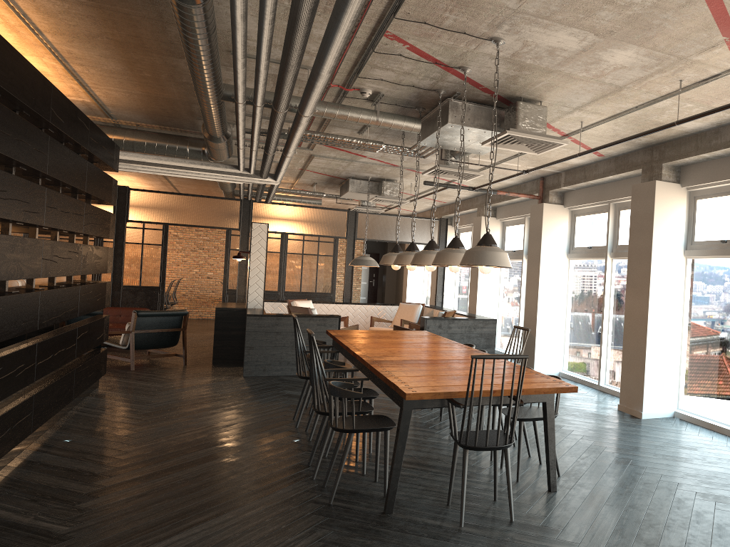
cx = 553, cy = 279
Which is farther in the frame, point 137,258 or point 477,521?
point 137,258

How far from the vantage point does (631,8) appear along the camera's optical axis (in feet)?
11.4

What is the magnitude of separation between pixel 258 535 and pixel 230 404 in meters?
3.48

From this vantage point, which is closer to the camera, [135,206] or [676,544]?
[676,544]

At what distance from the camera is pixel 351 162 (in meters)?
8.90

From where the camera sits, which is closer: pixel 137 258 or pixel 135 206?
pixel 135 206

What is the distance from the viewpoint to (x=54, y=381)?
490 centimetres

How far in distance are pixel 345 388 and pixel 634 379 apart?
3611 mm

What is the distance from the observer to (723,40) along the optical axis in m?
3.83

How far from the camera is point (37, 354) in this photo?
443cm

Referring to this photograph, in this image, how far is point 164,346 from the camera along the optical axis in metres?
8.31

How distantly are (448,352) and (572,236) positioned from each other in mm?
4431

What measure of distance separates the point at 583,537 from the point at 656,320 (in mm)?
3518

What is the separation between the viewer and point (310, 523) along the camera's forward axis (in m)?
3.45

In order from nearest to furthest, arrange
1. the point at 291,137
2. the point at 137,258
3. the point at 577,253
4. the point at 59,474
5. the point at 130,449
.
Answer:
the point at 59,474 → the point at 130,449 → the point at 291,137 → the point at 577,253 → the point at 137,258

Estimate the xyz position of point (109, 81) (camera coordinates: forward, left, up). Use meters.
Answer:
(5.48, 4.10, 1.83)

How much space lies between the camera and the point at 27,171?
429 cm

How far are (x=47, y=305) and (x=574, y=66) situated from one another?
4.45 meters

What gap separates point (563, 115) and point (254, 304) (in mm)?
5866

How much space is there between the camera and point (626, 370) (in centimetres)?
693

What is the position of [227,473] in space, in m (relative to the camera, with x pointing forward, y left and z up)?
(4.19, 2.29, -1.37)

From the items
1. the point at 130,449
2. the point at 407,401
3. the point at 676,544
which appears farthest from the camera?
the point at 130,449

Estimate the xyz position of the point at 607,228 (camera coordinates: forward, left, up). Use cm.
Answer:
(828, -76, 71)
